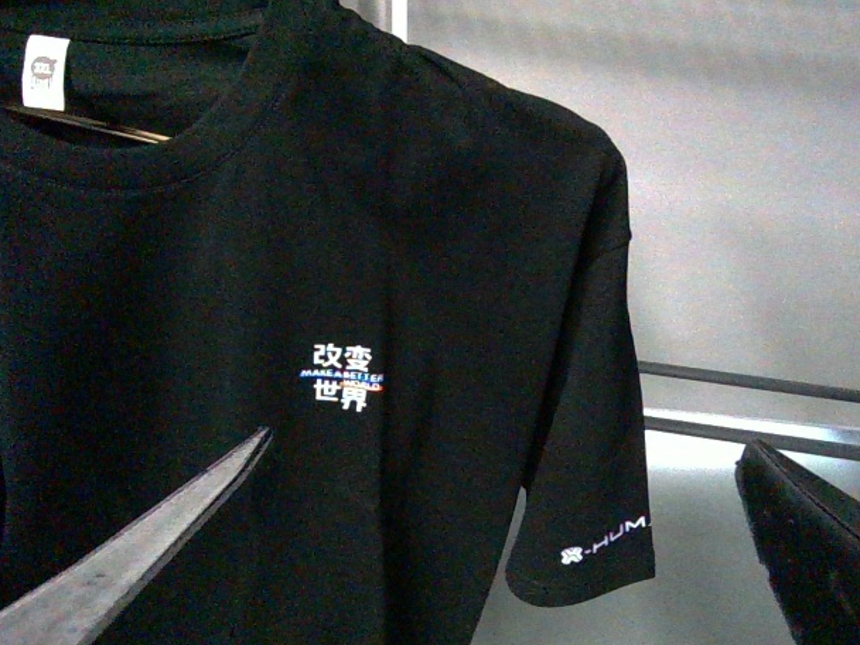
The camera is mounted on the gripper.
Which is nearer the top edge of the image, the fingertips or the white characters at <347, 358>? The white characters at <347, 358> is nearer the top of the image than the fingertips.
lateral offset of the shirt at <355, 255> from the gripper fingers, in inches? That's 2.2 inches to the left.
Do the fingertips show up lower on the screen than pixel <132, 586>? No.
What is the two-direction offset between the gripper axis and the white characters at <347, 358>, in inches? It's 2.6 inches to the left and 3.5 inches down.
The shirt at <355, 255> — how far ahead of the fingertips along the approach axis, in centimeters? Approximately 18.2 centimeters.
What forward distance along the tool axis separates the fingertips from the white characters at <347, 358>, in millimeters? Roughly 177 millimeters.
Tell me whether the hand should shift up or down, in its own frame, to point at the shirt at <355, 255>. In the gripper frame, the vertical direction toward the shirt at <355, 255> is down.
